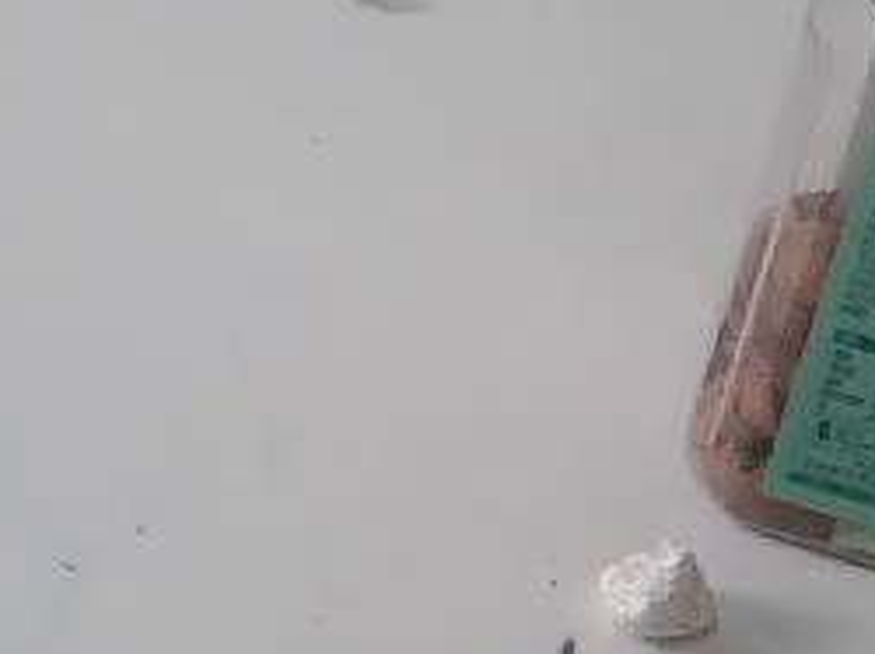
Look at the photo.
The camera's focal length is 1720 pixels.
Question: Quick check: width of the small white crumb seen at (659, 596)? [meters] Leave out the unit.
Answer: 0.018

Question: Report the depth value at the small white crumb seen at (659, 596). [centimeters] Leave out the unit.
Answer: 31.9

